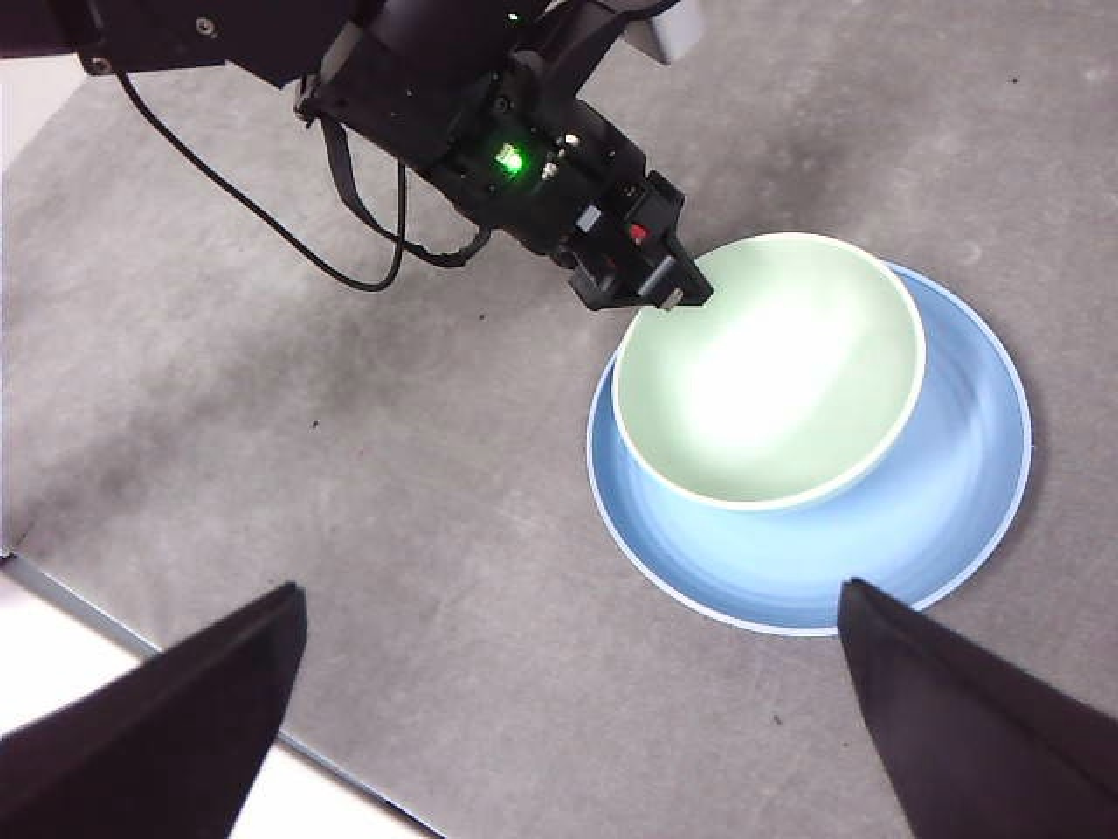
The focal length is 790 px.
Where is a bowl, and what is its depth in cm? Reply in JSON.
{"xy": [767, 371], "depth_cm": 39.9}
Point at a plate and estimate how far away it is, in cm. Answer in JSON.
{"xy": [952, 506], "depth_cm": 35.4}
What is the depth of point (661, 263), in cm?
35.7
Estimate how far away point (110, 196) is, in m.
0.659
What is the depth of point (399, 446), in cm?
46.1
